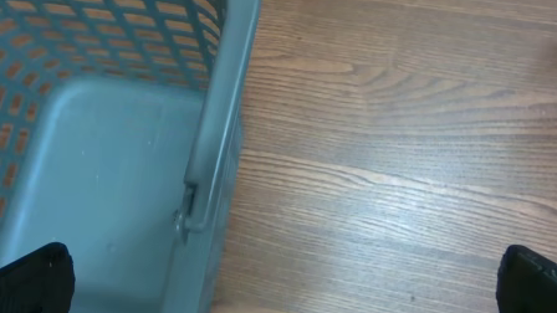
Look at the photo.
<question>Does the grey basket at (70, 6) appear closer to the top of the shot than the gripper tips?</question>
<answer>yes</answer>
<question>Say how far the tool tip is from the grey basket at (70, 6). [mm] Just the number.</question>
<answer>304</answer>
